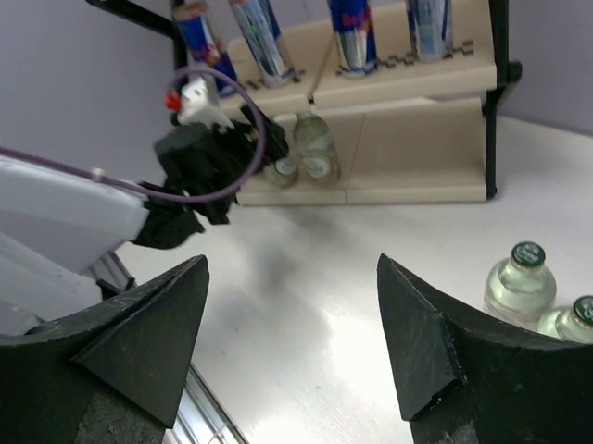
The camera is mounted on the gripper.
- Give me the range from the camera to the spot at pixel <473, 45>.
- Approximately 18.3 inches.
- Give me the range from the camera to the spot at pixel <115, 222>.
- Approximately 15.6 inches.
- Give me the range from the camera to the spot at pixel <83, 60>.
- Approximately 24.4 inches.
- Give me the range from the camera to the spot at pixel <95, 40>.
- Approximately 24.4 inches.
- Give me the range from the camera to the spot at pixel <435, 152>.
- Approximately 25.3 inches.
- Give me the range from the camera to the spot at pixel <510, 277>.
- Approximately 13.7 inches.
